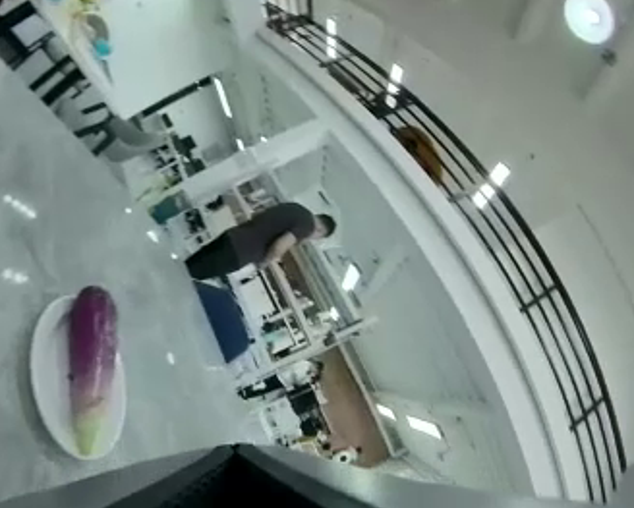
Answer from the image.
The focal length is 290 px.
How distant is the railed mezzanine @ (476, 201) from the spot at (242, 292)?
about 2.75 meters
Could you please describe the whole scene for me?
The view is tilted and shows a bright indoor space with a glossy grey surface in the foreground, where a long purple vegetable with a pale greenish end rests on a white plate. Farther back, a person in dark clothes stands near cluttered desks and shelves. An upper level with a dark railing curves across the other side of the view.
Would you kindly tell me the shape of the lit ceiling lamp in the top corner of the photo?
Round, like a disc.
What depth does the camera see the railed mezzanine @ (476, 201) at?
about 3.33 meters
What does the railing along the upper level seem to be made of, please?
It seems to be made of dark metal.
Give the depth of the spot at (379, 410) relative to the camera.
about 5.01 meters
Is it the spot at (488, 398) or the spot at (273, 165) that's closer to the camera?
the spot at (488, 398)
